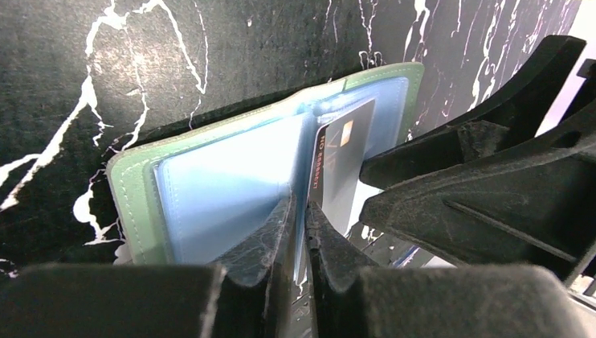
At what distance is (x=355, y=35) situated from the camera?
152mm

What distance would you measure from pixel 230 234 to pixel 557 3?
1.572 feet

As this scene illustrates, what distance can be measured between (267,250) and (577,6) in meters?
0.647

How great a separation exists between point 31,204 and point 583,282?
195 millimetres

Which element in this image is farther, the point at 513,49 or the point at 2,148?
the point at 513,49

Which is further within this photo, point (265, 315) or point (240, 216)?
point (240, 216)

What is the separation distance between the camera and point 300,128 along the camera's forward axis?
141 millimetres

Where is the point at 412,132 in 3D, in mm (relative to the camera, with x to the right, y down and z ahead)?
(80, -26, 242)

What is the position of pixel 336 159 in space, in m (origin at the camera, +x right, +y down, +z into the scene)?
(0.019, -0.005, 0.168)

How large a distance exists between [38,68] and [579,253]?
0.175m

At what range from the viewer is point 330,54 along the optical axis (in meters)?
0.145

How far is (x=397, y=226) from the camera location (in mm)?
149

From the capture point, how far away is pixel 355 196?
20.3 centimetres

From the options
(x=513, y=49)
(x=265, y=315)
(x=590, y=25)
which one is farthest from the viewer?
(x=590, y=25)

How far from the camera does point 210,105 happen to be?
113 mm

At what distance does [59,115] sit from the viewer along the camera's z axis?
8.3 centimetres

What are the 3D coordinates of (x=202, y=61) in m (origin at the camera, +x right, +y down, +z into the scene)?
(-0.029, -0.032, 0.104)

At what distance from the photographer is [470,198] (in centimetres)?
13.7

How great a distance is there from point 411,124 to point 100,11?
19.8 centimetres

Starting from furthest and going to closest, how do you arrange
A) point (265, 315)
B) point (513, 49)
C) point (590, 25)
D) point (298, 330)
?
1. point (590, 25)
2. point (513, 49)
3. point (298, 330)
4. point (265, 315)

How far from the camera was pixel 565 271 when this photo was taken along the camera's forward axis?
4.99 inches

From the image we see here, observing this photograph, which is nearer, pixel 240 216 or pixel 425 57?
pixel 240 216
